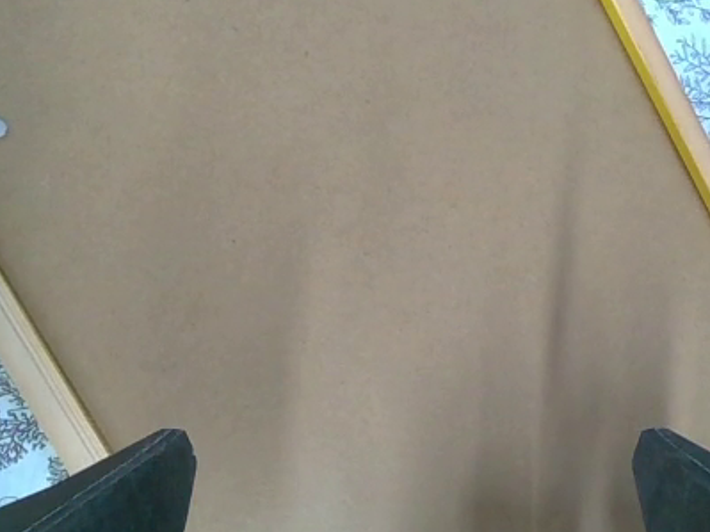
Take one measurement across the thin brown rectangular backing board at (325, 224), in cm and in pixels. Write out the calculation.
Physical size ≈ 31.1 cm
Endpoints: (72, 379), (620, 44)
Size in pixels = sqrt((620 - 72)^2 + (379 - 44)^2) = 642 px
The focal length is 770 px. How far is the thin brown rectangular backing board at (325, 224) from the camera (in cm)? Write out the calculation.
Distance from the camera = focal length * physical size / size in pixels = 770 * 31.1 / 642 = 37.3 cm
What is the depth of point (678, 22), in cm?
41.4
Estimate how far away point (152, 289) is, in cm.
31.6
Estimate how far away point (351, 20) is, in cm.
35.3
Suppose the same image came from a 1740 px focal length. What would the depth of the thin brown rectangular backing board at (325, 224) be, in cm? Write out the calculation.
Distance from the camera = focal length * physical size / size in pixels = 1740 * 31.1 / 642 = 84.3 cm
